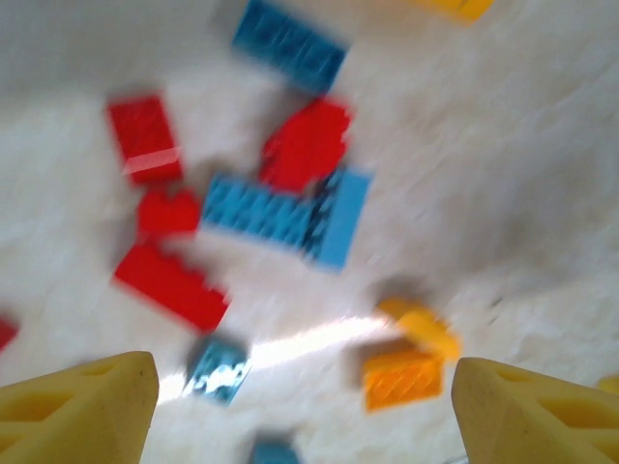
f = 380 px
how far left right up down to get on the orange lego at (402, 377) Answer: 2.8 inches right, 5.5 inches down
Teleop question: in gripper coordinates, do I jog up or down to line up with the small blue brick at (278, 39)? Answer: up
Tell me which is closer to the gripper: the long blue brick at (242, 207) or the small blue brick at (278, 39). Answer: the long blue brick
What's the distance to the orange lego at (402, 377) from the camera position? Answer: 10.8 inches
